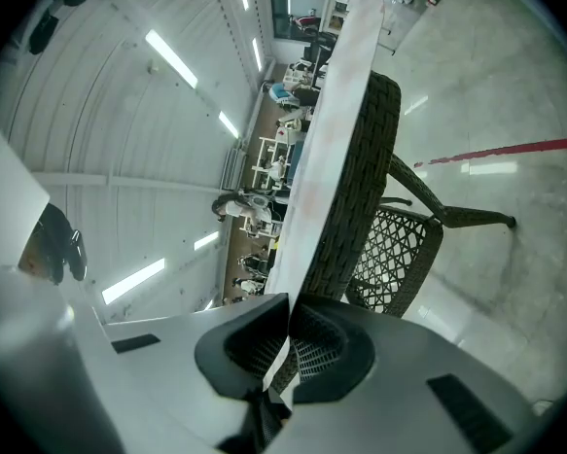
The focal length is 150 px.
Check whether the distance from the camera to the surface at (176, 313) is below 2.1 m. Answer in JSON. Answer: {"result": false}
What's the distance from my viewpoint to the surface at (186, 290) in metres? Answer in JSON. Answer: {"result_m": 3.53}
Of the surface at (190, 227) and the surface at (182, 122), is the latter farther from the camera? Answer in JSON. Answer: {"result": false}
